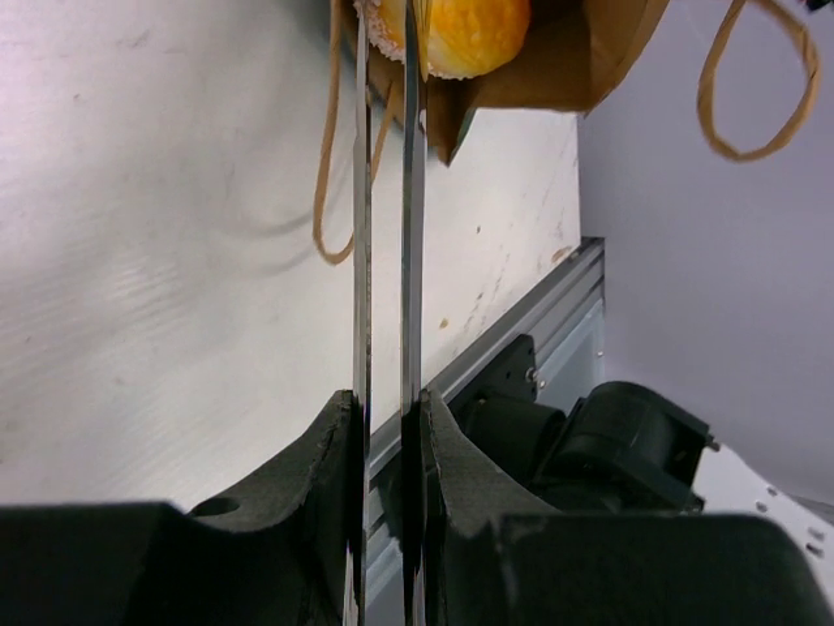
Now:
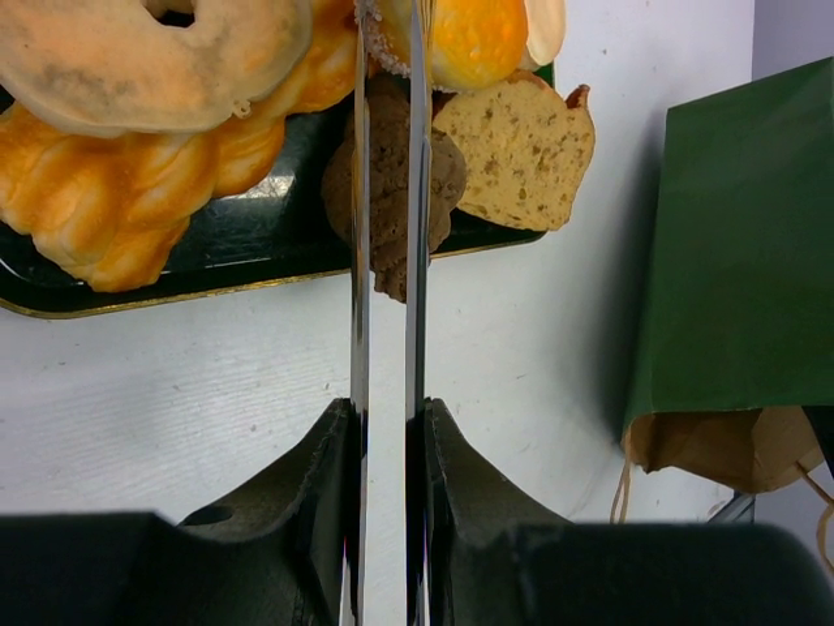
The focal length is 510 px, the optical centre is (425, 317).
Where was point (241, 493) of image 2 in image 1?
on the gripper
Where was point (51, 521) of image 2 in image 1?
on the gripper
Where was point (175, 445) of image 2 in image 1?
out of view
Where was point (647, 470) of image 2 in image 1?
[446, 160]
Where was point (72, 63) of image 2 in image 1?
out of view
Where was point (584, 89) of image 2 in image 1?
out of view
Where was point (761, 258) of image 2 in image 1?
out of view
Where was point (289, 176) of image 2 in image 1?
out of view
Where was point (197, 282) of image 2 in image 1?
out of view
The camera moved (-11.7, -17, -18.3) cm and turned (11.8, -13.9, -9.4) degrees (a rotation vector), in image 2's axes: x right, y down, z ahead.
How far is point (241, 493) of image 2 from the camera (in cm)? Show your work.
Match in image 1: it moves with the camera, so can't triangulate
Depth ≈ 8.1 cm
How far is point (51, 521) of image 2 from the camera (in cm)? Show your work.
Match in image 1: it moves with the camera, so can't triangulate
Depth ≈ 3.3 cm
